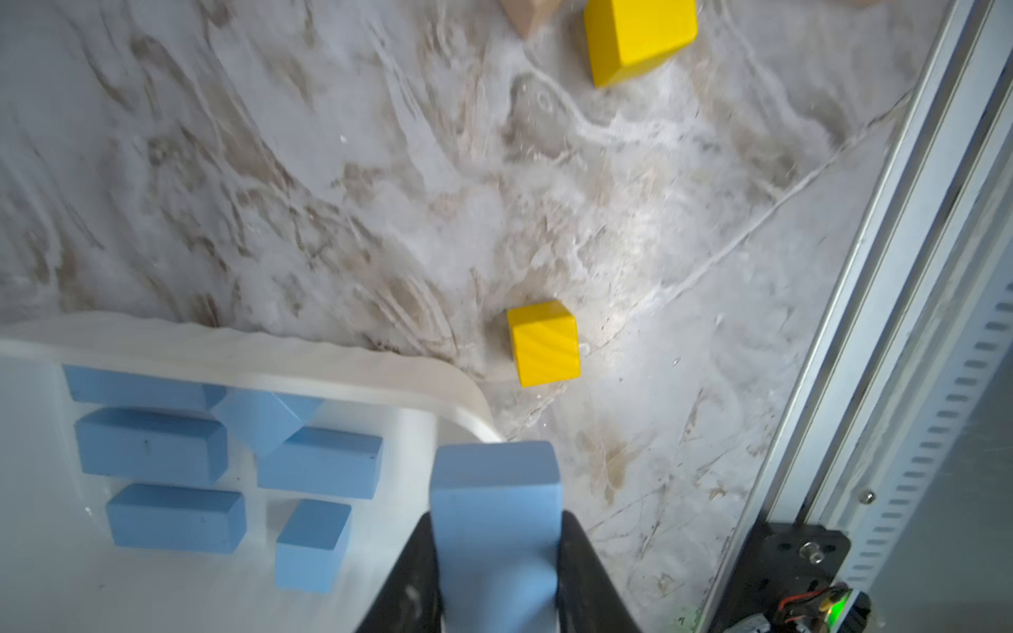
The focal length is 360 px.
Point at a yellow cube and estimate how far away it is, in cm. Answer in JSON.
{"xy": [638, 31], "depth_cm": 13.1}
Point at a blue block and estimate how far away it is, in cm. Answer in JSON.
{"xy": [160, 517], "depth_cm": 19.1}
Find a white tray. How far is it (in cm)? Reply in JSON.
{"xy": [121, 594], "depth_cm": 19.5}
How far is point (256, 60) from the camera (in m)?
0.149
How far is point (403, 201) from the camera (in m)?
0.170
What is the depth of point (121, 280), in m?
0.170
